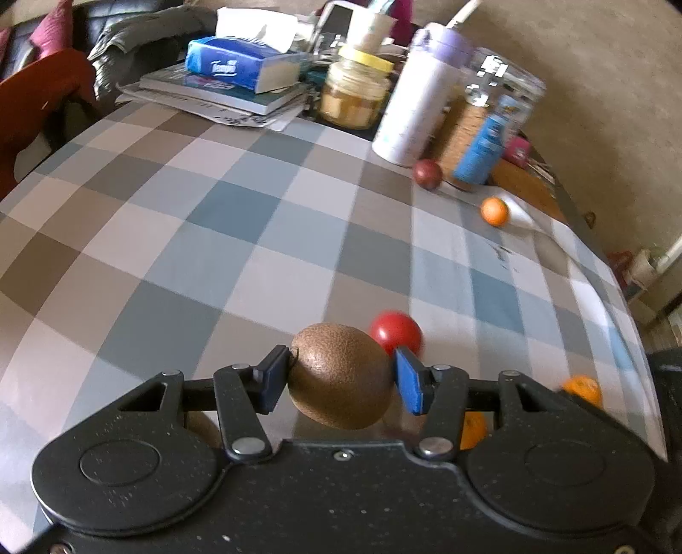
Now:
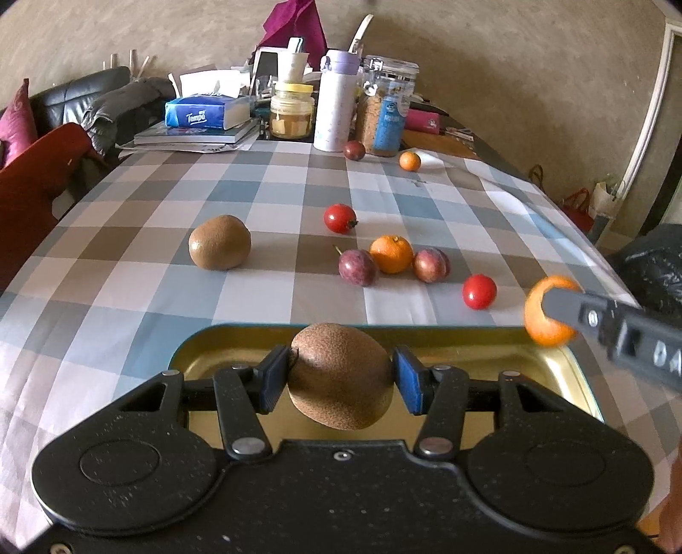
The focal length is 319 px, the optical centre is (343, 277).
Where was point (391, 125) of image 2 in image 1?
[485, 154]
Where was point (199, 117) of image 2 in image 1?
[227, 69]
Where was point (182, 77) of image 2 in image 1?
[222, 10]
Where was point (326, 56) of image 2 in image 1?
[426, 31]
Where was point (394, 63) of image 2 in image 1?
[516, 70]
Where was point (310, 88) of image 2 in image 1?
[388, 65]
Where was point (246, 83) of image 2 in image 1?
[306, 37]
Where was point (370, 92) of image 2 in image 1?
[474, 100]
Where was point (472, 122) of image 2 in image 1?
[541, 148]
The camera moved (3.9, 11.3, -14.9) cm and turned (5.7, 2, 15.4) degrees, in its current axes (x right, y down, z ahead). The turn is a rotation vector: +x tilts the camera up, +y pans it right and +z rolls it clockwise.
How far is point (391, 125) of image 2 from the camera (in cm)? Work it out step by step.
Same point in image 1: (485, 154)
Lens distortion: too large to triangulate
Depth by eye ≈ 52.6 cm
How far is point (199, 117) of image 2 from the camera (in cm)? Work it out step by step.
Same point in image 1: (227, 69)
Lens distortion: too large to triangulate
Depth by eye ≈ 53.0 cm
